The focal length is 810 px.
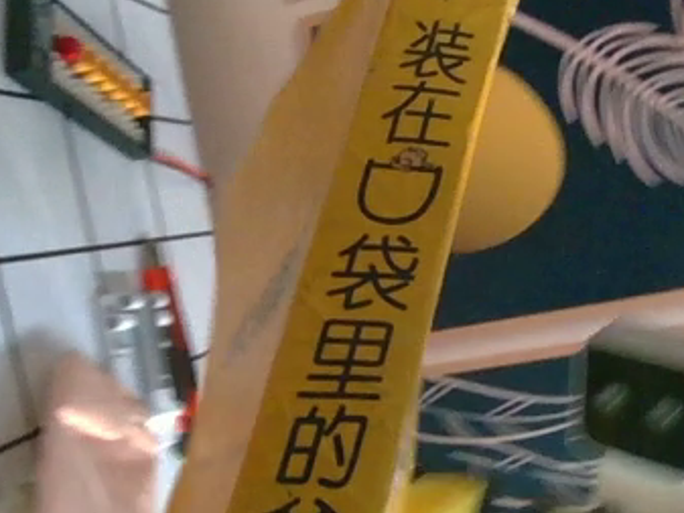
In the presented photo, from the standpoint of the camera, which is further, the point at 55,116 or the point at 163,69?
the point at 163,69

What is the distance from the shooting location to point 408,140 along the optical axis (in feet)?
0.254

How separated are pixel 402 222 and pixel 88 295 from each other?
0.488 meters

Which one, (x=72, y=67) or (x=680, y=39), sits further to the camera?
(x=680, y=39)

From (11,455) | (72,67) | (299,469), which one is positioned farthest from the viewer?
(72,67)

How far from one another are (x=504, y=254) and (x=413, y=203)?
2.226 ft

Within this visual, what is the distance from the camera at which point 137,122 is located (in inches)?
23.70

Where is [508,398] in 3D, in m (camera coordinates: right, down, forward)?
(0.156, 0.133, 0.746)

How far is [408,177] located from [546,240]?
2.216 feet

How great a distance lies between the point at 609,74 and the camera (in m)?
0.703

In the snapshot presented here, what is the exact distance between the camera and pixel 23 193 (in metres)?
0.487

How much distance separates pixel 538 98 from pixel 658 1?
0.127 meters

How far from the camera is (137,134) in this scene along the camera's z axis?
0.599 meters

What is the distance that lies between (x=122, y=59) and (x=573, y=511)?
46.9cm

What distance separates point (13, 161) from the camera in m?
0.484

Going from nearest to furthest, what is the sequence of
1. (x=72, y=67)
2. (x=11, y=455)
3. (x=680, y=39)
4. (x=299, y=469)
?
1. (x=299, y=469)
2. (x=11, y=455)
3. (x=72, y=67)
4. (x=680, y=39)

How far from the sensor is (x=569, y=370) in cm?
72.9

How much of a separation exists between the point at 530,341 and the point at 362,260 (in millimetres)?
691

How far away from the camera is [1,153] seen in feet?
1.554

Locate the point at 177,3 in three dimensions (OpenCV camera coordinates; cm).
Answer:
(-16.0, -24.7, 79.7)

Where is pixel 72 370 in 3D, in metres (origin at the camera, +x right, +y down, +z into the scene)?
(-0.153, 0.065, 0.454)

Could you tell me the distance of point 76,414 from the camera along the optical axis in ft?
1.418

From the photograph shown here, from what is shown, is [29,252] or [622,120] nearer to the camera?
[29,252]
